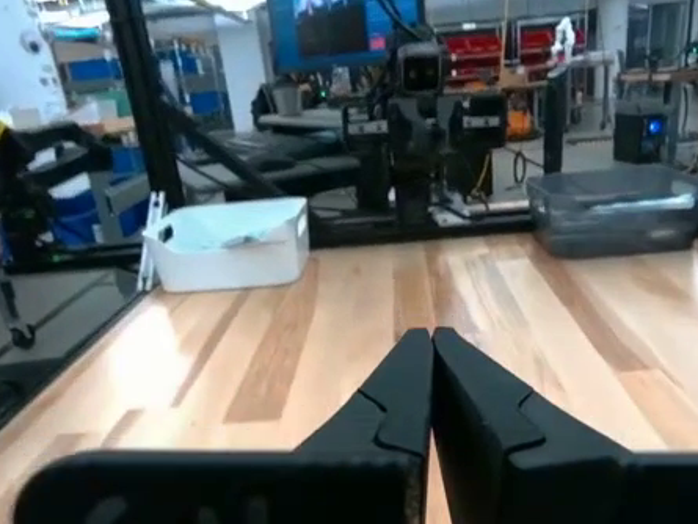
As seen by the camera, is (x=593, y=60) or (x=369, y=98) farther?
(x=593, y=60)

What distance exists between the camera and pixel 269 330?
21.08 inches

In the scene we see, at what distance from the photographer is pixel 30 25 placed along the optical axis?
348.0 cm

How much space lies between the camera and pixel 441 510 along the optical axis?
0.944ft

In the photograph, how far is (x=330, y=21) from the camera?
1.320 m

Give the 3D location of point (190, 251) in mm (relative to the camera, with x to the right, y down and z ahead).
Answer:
(-194, -13, 643)

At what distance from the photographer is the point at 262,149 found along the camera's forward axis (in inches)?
47.96

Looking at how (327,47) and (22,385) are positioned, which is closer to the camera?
(22,385)

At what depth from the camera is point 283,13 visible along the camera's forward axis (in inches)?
57.57

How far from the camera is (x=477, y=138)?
57.9 centimetres

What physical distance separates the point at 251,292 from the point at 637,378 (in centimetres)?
43.7

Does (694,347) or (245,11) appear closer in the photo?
(694,347)

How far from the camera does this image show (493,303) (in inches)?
20.95

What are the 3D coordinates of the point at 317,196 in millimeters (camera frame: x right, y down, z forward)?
(-67, -145, 1147)

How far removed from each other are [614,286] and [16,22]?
4.153 meters

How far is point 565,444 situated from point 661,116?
16.841ft

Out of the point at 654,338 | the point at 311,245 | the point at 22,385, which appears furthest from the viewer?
the point at 311,245

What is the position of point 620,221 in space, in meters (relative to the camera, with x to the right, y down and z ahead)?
(0.332, -0.049, 0.598)

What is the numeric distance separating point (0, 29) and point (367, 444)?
4.380 metres

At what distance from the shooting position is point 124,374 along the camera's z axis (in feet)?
1.587

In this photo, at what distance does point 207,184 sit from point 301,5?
772 millimetres

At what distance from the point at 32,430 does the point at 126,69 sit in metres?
0.487

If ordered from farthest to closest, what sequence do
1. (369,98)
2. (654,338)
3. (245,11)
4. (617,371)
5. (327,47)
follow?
(245,11) > (327,47) > (369,98) > (654,338) > (617,371)
